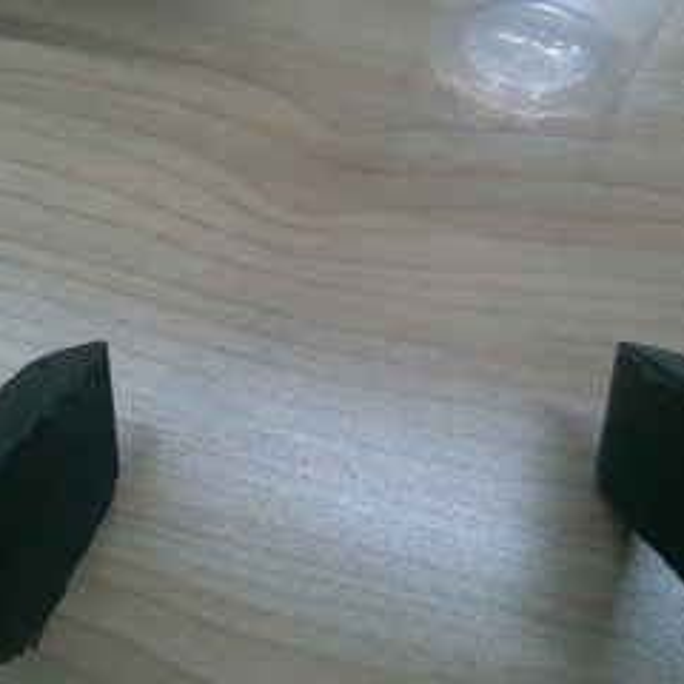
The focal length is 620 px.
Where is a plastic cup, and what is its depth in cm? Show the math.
Pixel: (537, 58)
Edges: (431, 59), (639, 59)
Size in pixels = 639 − 431 = 208 px
Real size ≈ 5.0 cm
Depth = focal length × real size ÷ size in pixels = 620 × 5.0 ÷ 208 = 14.9 cm
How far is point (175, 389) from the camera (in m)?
0.11
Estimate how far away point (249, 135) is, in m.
0.14
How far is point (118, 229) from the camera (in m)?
0.13
